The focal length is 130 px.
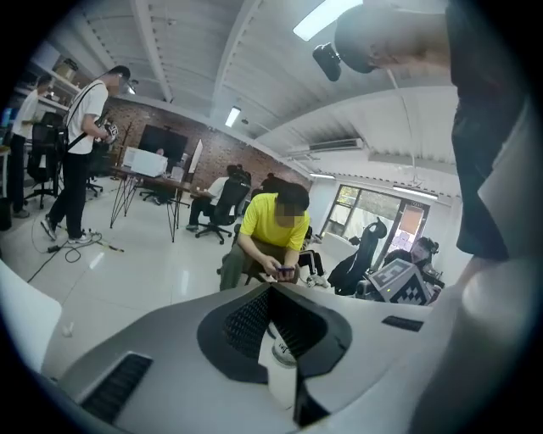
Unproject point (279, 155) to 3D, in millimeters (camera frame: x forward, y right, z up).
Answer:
(4944, 317, 2494)

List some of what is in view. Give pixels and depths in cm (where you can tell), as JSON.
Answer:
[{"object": "window", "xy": [372, 207]}, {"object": "ceiling lights", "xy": [327, 15]}, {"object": "brick wall", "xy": [170, 119], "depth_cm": 278.6}]

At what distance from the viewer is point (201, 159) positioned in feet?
12.10

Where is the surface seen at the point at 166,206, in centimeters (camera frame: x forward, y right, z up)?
(236.8, -229.9, 22.7)

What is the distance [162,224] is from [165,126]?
111.55 inches

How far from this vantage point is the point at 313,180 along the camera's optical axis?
608.5cm

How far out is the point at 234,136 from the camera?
3.95 meters

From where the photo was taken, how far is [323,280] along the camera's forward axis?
187.9 cm

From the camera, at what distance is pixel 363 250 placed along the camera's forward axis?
1.07 meters

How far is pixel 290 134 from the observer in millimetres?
3455

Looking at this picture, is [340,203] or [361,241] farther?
[340,203]

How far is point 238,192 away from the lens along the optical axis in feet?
5.81

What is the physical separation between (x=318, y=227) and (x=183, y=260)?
5.63 m

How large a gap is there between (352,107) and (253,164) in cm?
362.2

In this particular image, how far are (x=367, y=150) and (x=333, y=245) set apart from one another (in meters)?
2.93

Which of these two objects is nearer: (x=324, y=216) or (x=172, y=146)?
(x=172, y=146)

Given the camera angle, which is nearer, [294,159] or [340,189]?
[294,159]

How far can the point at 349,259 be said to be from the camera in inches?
46.91
